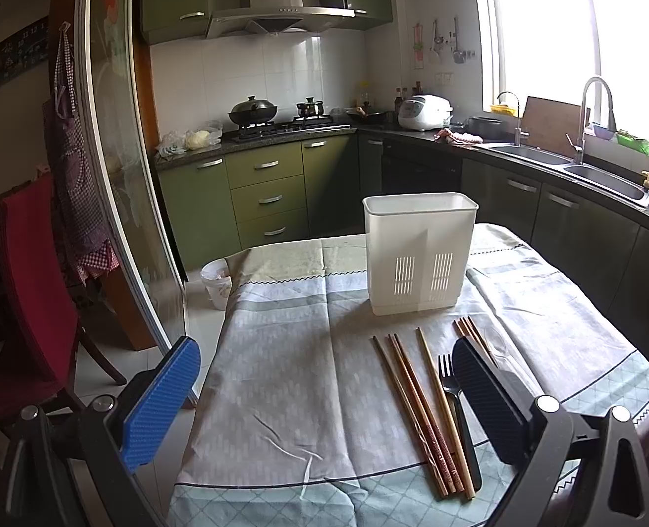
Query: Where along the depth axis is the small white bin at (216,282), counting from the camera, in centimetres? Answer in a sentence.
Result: The small white bin at (216,282) sits about 153.0 centimeters away.
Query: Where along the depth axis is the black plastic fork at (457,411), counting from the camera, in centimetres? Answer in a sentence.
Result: The black plastic fork at (457,411) sits about 28.1 centimeters away.
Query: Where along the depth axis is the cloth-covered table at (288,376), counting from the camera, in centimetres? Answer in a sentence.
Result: The cloth-covered table at (288,376) sits about 34.9 centimeters away.
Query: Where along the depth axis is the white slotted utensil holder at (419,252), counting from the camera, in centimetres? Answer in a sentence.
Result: The white slotted utensil holder at (419,252) sits about 37.5 centimeters away.
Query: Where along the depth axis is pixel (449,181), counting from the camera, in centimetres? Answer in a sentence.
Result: Pixel (449,181) sits about 128.5 centimeters away.
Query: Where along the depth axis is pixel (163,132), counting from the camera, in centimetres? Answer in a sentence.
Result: Pixel (163,132) sits about 181.2 centimeters away.
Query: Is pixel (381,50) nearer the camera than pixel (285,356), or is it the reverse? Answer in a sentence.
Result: It looks like pixel (285,356) is nearer.
